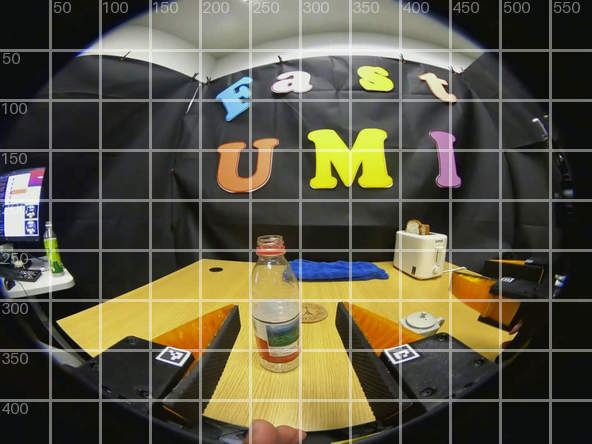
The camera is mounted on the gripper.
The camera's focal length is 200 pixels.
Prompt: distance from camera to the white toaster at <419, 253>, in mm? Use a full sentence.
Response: The white toaster at <419, 253> is at a depth of 504 millimetres.

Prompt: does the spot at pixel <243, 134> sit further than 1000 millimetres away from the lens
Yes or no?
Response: no

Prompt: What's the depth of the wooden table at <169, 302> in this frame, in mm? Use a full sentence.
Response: Along the camera's viewing axis, the wooden table at <169, 302> is 359 millimetres out.

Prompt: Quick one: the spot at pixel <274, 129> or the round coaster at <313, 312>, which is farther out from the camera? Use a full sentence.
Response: Measured from the camera, the farther of the round coaster at <313, 312> and the spot at pixel <274, 129> is the spot at pixel <274, 129>.

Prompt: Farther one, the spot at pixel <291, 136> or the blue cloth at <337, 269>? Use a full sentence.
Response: In terms of distance to the camera, between the spot at pixel <291, 136> and the blue cloth at <337, 269> the larger belongs to the spot at pixel <291, 136>.

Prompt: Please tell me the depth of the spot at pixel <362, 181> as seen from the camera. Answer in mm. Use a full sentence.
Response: Relative to the camera, the spot at pixel <362, 181> sits at a depth of 726 millimetres.

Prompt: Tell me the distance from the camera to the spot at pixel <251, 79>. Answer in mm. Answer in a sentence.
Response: The distance from the camera to the spot at pixel <251, 79> comes out to 871 millimetres.

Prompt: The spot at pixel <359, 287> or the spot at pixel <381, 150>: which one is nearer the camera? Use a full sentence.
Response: Depth-wise, of the spot at pixel <359, 287> and the spot at pixel <381, 150>, the nearer is the spot at pixel <359, 287>.

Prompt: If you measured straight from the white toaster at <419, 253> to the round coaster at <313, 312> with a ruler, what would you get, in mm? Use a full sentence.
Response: The white toaster at <419, 253> and the round coaster at <313, 312> sit about 379 millimetres from each other.

